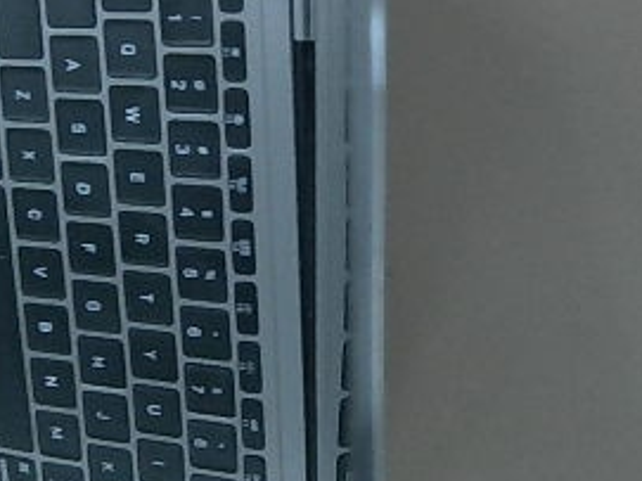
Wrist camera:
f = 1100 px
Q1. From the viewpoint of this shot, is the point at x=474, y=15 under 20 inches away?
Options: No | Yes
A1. Yes

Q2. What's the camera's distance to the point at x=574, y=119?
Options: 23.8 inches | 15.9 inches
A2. 15.9 inches

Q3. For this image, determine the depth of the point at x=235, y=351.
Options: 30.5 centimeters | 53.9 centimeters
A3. 30.5 centimeters

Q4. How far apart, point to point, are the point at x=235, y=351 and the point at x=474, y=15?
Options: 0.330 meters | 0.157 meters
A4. 0.157 meters

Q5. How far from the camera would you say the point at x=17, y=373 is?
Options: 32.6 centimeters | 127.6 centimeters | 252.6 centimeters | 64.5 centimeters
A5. 32.6 centimeters

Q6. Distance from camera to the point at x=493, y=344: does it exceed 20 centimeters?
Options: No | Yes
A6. Yes

